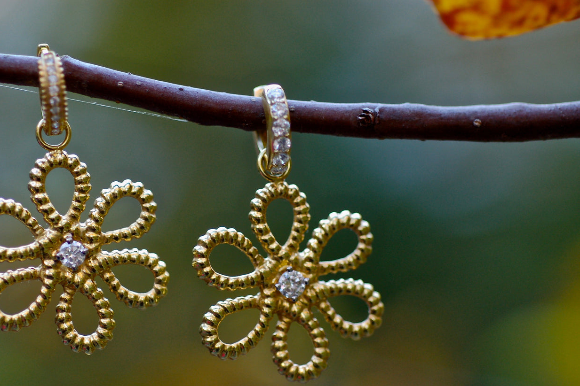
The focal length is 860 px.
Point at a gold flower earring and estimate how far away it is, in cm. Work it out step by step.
Position in the image: (67, 234)
Edge pixels: (44, 44), (83, 351)
Span in pixels = √((83 − 44)² + (351 − 44)²) = 309 px
True span ≈ 4.0 cm
Depth = focal length × true span / span in pixels = 860 × 4.0 / 309 = 11.1 cm
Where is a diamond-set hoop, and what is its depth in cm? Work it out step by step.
Position in the image: (274, 134)
Edge pixels: (273, 84), (274, 181)
Span in pixels = √((274 − 273)² + (181 − 84)²) = 97 px
True span ≈ 1.2 cm
Depth = focal length × true span / span in pixels = 860 × 1.2 / 97 = 10.6 cm
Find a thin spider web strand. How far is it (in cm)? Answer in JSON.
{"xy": [89, 103], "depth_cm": 11.3}
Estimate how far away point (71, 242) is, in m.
0.11
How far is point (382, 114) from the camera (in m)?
0.11
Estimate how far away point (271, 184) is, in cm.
11.4
